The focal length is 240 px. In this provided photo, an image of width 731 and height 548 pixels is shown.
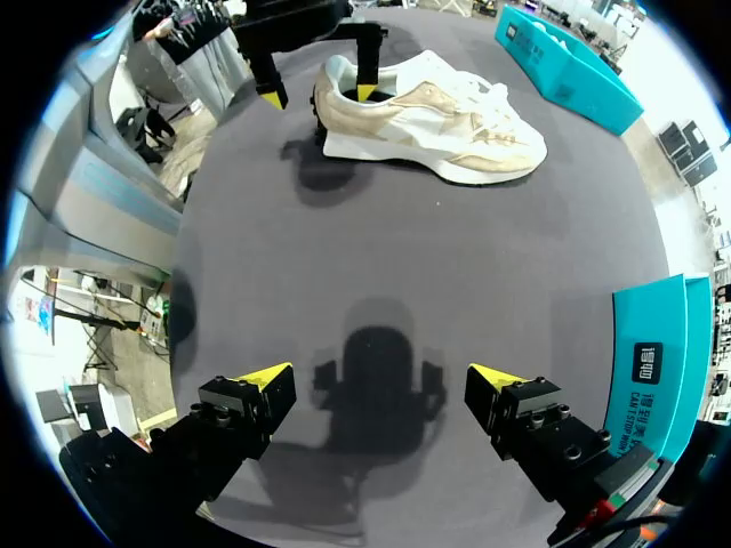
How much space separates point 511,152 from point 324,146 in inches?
8.67

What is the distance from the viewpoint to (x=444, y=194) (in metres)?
0.259

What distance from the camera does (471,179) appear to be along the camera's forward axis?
252mm

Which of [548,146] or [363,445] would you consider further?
[548,146]

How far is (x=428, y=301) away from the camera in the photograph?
0.237 meters

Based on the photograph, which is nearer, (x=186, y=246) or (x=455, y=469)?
(x=455, y=469)

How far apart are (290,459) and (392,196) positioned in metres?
0.326

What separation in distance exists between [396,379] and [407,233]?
151 mm

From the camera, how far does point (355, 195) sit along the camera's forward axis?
0.849 ft

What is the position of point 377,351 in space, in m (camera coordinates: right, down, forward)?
(-0.004, 0.069, 0.229)

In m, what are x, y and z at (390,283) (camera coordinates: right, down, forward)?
(0.009, 0.003, 0.241)

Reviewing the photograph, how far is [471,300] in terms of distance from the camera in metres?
0.237

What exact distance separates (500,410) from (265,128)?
1.373 ft

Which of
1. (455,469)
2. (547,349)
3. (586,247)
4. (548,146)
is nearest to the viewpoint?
(455,469)

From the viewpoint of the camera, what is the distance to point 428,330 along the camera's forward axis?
0.762 ft

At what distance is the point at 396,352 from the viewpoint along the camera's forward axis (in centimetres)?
22.9

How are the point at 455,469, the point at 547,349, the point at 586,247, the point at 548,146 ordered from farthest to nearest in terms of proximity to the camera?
1. the point at 548,146
2. the point at 586,247
3. the point at 547,349
4. the point at 455,469

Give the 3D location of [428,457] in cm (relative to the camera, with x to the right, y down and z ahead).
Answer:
(5.2, 19.2, 20.7)

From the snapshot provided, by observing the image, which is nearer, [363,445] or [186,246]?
[363,445]

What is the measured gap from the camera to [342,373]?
0.738 feet

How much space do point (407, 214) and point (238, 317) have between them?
0.223 meters

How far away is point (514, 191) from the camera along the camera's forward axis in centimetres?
26.0

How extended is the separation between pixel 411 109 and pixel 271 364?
0.291 meters
